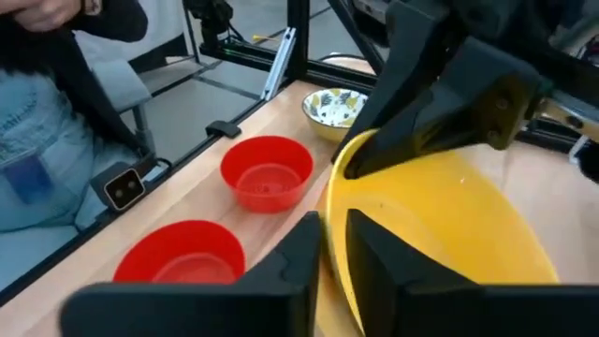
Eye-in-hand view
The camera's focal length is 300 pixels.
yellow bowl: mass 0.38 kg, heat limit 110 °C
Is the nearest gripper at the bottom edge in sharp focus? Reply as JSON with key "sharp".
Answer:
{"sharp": false}
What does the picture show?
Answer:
A robot arm grips a yellow bowl over a wooden table with other bowls on it, while a person is partly visible at the left.
Guess how far the spot at (x=255, y=254) is from the lens. Measure in centimeters.
Answer:
34.6
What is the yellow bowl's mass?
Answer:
The yellow bowl's mass is 0.38 kg.
Tell me the distance from the viewpoint to the person at pixel (x=56, y=111). Measure in centimeters.
Answer:
59.7
Tell me which of the spot at (x=4, y=57) and the spot at (x=184, y=62) sits nearer to the lens.
Answer:
spot at (x=4, y=57)
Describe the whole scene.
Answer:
A dark robotic gripper holds a yellow bowl tilted on its side above a light wooden table. Two red bowls and a patterned bowl sit on the table nearby. A person in blue jeans is at the left, beside the table's dark frame.
The spot at (x=100, y=228) is how far from the spot at (x=255, y=254) in centimeters?
Answer:
19.6
